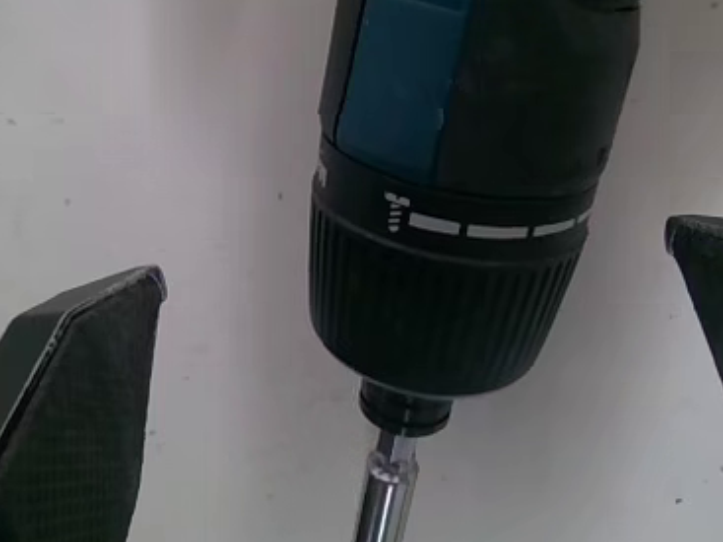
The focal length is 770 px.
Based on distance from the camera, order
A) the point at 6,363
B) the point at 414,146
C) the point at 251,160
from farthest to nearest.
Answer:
the point at 251,160 → the point at 414,146 → the point at 6,363

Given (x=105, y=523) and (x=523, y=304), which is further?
(x=523, y=304)

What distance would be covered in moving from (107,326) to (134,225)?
0.291ft

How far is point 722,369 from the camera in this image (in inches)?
3.77

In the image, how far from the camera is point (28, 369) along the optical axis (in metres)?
0.073

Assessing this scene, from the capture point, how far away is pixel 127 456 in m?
0.090

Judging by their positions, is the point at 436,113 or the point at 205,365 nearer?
the point at 436,113

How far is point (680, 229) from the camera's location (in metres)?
0.107

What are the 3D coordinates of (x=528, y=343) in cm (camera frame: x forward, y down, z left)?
(12.2, 1.1, -2.6)

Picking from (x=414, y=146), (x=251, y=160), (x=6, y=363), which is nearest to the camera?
(x=6, y=363)

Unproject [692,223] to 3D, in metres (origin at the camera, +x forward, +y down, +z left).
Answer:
(0.104, -0.006, -0.045)

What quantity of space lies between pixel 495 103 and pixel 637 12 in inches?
0.92

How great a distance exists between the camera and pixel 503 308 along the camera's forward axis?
0.375ft

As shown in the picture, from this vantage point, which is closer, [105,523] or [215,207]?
[105,523]

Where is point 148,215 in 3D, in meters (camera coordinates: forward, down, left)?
(0.168, -0.012, 0.047)

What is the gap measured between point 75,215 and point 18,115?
26 millimetres

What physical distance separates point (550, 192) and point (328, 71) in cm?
3.5

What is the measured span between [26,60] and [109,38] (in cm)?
2.3

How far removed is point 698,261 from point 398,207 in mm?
40

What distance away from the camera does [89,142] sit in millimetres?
165

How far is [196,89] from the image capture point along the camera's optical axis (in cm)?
15.0

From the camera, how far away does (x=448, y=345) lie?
117mm

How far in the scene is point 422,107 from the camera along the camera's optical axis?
10.0cm
